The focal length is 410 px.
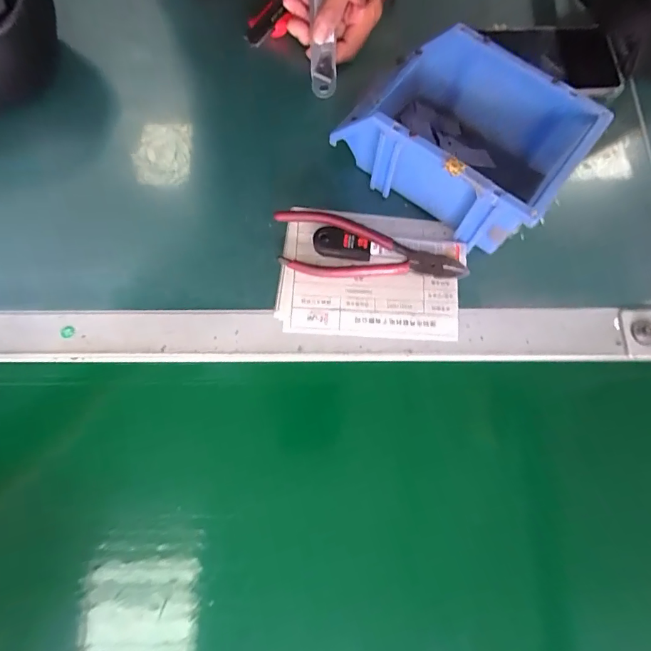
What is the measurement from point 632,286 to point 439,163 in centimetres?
23.2

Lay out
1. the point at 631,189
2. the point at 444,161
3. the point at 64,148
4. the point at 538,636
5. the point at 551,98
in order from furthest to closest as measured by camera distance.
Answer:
1. the point at 538,636
2. the point at 64,148
3. the point at 631,189
4. the point at 551,98
5. the point at 444,161

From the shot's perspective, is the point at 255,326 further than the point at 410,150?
Yes

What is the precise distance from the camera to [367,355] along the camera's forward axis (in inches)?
13.15

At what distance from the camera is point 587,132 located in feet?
1.015

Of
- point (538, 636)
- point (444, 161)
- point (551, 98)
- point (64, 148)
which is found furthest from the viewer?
point (538, 636)

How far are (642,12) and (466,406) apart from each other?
545 mm

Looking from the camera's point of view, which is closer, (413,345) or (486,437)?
(413,345)

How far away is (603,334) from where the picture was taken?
0.346m

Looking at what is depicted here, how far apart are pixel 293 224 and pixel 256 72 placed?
18.5 centimetres

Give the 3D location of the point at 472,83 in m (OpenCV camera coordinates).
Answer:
(0.129, -0.212, 0.357)

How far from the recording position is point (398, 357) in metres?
0.334

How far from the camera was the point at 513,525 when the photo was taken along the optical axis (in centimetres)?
62.2

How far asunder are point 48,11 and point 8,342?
0.301 m

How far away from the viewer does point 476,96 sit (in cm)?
36.4

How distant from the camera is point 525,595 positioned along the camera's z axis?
584mm

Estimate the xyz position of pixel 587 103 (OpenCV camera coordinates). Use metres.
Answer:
(0.197, -0.166, 0.306)

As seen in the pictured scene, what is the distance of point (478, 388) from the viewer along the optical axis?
0.702 metres

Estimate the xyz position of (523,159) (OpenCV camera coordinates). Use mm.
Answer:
(180, -150, 370)

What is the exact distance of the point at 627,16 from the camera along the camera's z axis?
393 millimetres

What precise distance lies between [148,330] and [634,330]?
40.1 centimetres

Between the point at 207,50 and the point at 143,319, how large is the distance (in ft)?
0.989

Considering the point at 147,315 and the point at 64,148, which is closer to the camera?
the point at 147,315
